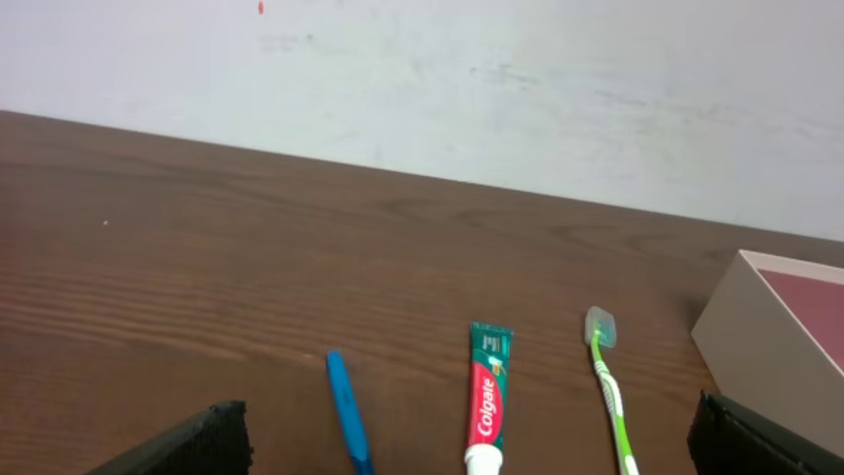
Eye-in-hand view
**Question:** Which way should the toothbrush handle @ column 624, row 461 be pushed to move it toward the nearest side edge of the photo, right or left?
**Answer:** right

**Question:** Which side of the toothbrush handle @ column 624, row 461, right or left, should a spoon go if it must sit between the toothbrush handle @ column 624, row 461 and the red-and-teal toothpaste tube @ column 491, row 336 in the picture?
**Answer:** left

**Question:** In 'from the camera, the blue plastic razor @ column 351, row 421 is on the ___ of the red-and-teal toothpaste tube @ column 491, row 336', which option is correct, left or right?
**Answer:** left

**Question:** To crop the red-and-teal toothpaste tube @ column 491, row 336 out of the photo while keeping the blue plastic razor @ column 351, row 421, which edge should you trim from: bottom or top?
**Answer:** top

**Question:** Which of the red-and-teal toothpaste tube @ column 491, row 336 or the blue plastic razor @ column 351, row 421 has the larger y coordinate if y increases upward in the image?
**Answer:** the red-and-teal toothpaste tube

